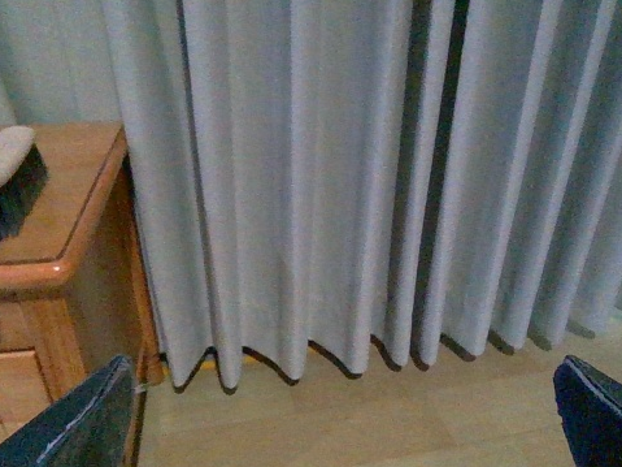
[request] Identify the one closer to the camera: the spot at pixel [353, 137] or the spot at pixel [472, 350].
[reply] The spot at pixel [353, 137].
[request] Identify the one closer to the camera: the spot at pixel [499, 194] or the spot at pixel [223, 37].
[reply] The spot at pixel [223, 37].
[request] How long would a straight line from the spot at pixel [157, 346] to the spot at pixel [223, 37] be, in centimeters?
[reply] 55.5 centimetres.
[request] Tell me if the spot at pixel [157, 346] is beyond 200 centimetres from the camera.
[reply] No.
